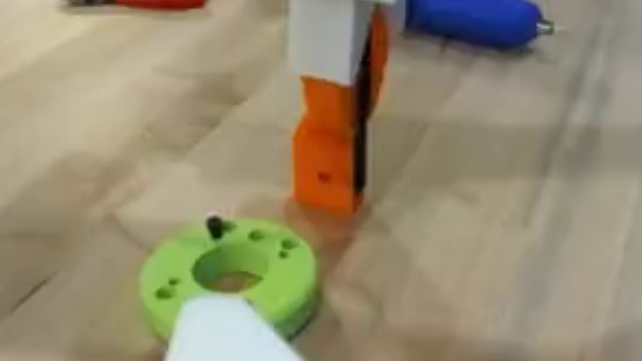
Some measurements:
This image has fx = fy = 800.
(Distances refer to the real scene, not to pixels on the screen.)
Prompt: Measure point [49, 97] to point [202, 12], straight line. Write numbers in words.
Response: eighteen centimetres

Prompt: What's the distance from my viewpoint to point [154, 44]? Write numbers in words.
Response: sixty-eight centimetres

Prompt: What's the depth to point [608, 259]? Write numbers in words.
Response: forty-four centimetres

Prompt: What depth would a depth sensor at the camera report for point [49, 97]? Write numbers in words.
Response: sixty-one centimetres

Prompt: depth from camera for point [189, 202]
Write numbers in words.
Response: forty-nine centimetres

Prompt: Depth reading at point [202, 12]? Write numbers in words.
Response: seventy-four centimetres

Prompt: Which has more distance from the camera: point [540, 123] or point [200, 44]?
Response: point [200, 44]

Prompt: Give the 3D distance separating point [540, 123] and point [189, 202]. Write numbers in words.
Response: twenty-five centimetres

